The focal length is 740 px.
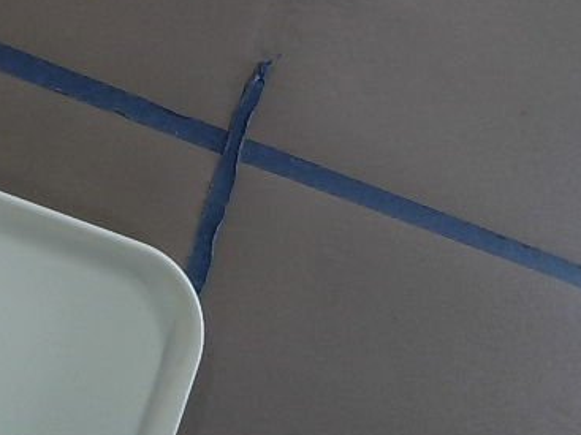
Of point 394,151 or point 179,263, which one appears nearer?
point 179,263

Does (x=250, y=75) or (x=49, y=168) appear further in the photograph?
(x=250, y=75)

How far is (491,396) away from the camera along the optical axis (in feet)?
1.120

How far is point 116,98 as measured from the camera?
0.900 feet

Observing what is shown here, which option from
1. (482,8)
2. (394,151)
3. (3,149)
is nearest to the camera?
(3,149)

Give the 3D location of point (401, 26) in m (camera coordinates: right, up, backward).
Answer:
(0.050, 0.086, -0.330)

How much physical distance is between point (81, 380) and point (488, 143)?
0.682ft

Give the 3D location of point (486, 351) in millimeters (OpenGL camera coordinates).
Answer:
(87, -60, -341)

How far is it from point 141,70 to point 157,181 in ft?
0.143

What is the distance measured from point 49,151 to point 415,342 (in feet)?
0.567

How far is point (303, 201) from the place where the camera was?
0.306 m

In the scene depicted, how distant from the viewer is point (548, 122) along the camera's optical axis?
0.363 meters

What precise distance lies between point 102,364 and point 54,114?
9.3 cm

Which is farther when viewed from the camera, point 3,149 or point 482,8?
point 482,8

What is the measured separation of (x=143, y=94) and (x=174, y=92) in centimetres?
1.3

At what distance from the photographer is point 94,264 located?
26.4 centimetres

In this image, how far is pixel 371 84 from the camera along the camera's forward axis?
322mm

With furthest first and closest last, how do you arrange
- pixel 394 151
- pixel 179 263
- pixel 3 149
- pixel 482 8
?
pixel 482 8
pixel 394 151
pixel 179 263
pixel 3 149

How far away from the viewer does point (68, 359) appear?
26.0cm

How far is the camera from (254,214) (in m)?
0.296

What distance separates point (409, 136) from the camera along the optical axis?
32.9 centimetres

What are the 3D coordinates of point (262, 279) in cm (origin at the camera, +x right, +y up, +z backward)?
(-1.2, -2.5, -29.7)

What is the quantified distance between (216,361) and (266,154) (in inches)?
3.32
